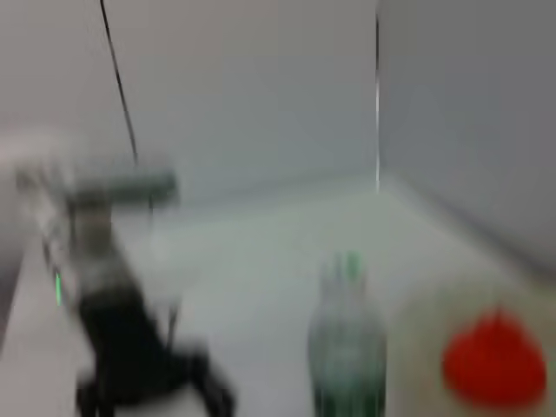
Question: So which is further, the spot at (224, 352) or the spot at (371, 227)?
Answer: the spot at (371, 227)

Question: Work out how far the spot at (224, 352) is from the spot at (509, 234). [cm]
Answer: roughly 38.5 cm

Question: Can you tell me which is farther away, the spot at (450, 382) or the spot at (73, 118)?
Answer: the spot at (73, 118)

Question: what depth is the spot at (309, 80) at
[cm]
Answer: roughly 82.8 cm

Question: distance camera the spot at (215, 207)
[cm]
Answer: roughly 85.3 cm

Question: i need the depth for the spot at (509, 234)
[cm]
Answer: roughly 66.8 cm

